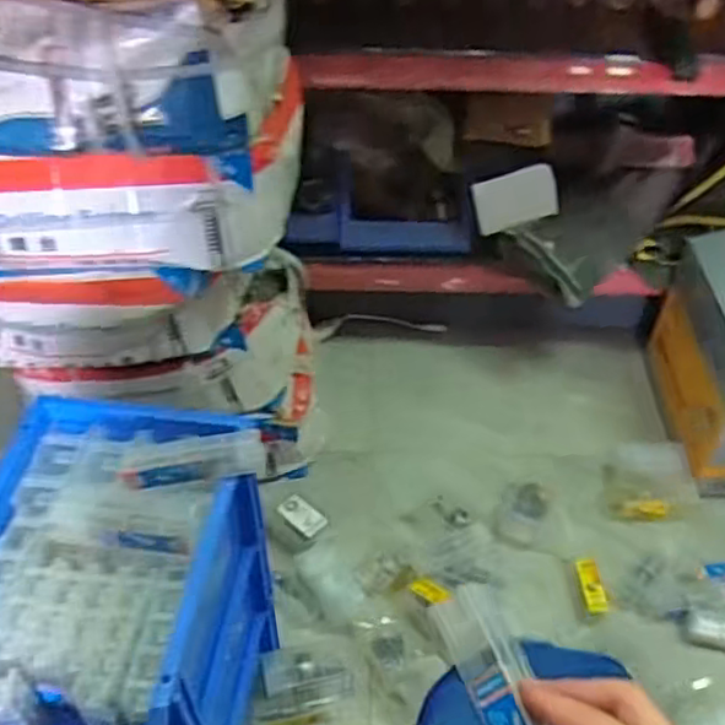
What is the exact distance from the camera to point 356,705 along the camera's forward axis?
3.007 ft

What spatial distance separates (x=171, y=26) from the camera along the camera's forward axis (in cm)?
69.1

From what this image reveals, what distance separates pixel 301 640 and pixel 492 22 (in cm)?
83.7

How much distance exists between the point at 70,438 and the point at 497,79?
76.6 cm

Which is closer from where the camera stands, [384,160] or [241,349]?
[241,349]

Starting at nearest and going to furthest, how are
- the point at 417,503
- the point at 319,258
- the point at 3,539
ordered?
the point at 3,539 < the point at 417,503 < the point at 319,258

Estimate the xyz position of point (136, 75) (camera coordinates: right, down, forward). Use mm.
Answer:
(-197, -250, 706)

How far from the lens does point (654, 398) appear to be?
4.108 ft

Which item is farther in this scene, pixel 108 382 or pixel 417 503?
pixel 417 503

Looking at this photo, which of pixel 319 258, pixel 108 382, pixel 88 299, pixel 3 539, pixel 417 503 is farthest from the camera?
pixel 319 258

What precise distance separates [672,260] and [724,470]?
0.33 m

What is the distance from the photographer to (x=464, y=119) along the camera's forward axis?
45.02 inches

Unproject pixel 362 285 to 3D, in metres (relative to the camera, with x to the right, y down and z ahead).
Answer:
(0.000, -0.123, 1.276)

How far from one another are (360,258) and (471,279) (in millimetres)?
178

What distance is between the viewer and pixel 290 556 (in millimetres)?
1034

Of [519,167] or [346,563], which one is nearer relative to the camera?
[346,563]

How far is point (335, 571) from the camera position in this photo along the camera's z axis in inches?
39.17

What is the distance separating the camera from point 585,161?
1.24 metres

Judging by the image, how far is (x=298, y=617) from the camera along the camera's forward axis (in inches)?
39.33

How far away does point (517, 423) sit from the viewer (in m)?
1.21

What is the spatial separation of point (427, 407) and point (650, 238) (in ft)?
1.42

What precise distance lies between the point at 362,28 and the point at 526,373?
56.2 cm

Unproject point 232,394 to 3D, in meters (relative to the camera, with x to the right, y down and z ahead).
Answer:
(-0.168, 0.041, 1.027)
